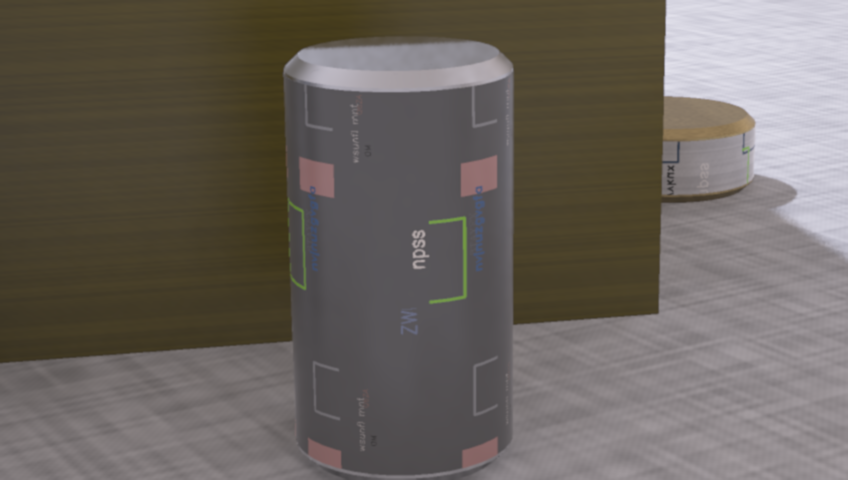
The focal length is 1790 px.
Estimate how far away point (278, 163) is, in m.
0.627
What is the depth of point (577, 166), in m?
0.649
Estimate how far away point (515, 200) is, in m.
0.648
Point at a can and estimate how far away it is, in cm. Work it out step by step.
Pixel: (401, 255)
Edge pixels: (290, 258), (512, 258)
Apparent size = 512 - 290 = 222 px
Real size: about 6.4 cm
Distance from the camera = focal length * real size / apparent size = 1790 * 6.4 / 222 = 51.6 cm
